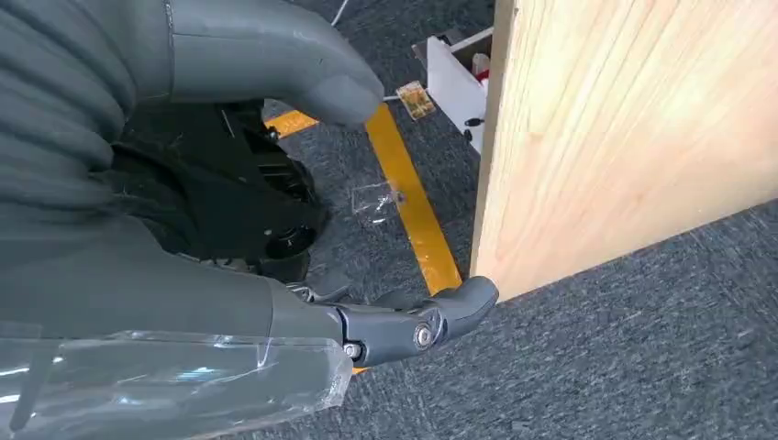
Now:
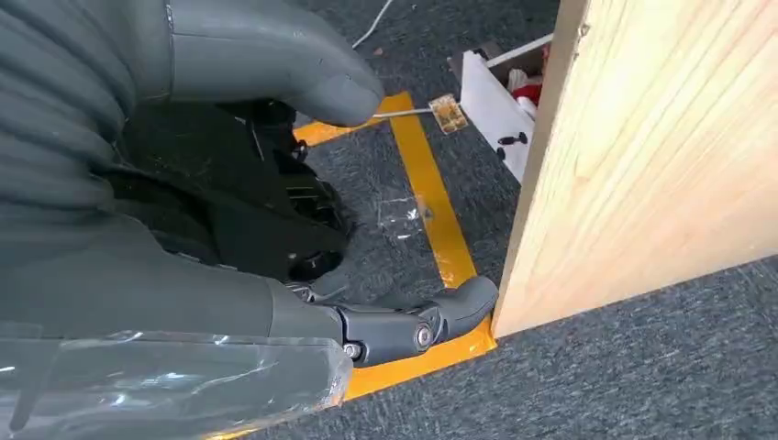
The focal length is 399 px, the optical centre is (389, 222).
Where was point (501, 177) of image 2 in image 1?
[469, 159]
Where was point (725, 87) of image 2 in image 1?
[652, 43]
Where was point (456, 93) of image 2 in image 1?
[422, 79]
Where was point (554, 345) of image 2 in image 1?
[527, 315]
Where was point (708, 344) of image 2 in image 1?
[667, 304]
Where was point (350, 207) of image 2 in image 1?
[324, 196]
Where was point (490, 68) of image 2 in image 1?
[454, 53]
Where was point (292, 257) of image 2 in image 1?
[267, 233]
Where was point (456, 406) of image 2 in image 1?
[437, 380]
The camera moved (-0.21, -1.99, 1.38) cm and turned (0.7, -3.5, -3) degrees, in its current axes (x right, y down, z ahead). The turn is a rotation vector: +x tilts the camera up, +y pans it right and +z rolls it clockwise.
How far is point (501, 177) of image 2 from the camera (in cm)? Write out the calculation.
Match in image 1: (469, 159)
Lens distortion: small
With the camera's turn undone = (469, 159) rotated by (-0.7, 3.5, 3) degrees = (498, 168)
Shift in y = 168 - 177 = -9 px, too small to triangulate
Depth by eye ≈ 78.5 cm
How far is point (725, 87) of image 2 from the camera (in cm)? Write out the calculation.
Match in image 1: (652, 43)
Lens distortion: small
With the camera's turn undone = (652, 43) rotated by (-0.7, 3.5, 3) degrees = (696, 56)
Shift in y = 56 - 87 = -31 px
Pixels from centre = 56 - 222 = -166 px
Depth = (focal length * move down - pixels from centre * move ahead) / shift = (399 * (-1.99) - (-166) * 1.38) / (-31) = (-794.01 - (-229.08)) / (-31) = -564.93 / (-31) = 18.2 cm
